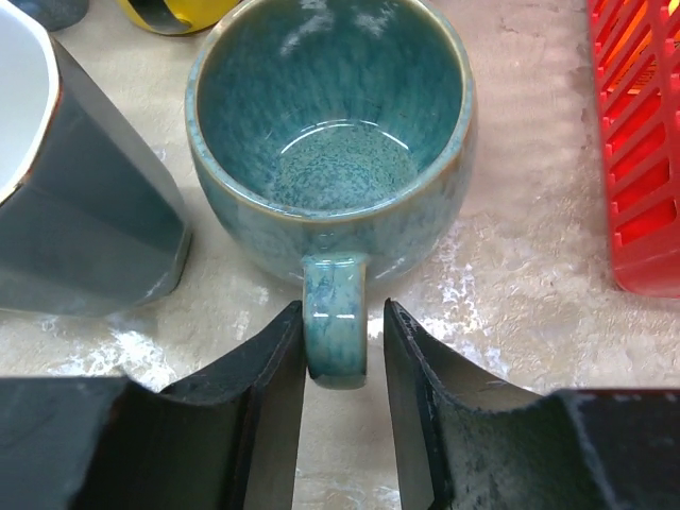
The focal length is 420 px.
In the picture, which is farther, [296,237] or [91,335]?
[91,335]

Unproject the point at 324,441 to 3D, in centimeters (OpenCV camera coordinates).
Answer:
(-1.0, 7.8, 18.0)

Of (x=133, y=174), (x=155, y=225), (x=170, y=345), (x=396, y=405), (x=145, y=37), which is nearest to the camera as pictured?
(x=396, y=405)

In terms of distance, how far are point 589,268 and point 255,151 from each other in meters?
0.16

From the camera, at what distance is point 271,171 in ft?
0.65

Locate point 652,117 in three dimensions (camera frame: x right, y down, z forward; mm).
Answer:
(112, -53, 152)

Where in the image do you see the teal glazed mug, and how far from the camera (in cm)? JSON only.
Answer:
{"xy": [328, 137], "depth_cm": 20.6}

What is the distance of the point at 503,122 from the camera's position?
0.22 m

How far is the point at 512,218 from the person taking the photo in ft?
0.67

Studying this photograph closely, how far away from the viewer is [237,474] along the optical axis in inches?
2.50

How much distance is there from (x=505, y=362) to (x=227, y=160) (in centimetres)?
14.5

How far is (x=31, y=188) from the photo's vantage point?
0.10 meters

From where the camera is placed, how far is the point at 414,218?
0.13 m

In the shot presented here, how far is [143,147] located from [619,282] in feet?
0.66

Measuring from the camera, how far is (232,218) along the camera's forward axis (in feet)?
0.43

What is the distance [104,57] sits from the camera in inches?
9.57

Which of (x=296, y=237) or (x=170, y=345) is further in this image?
(x=170, y=345)

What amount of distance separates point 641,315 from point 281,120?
185mm
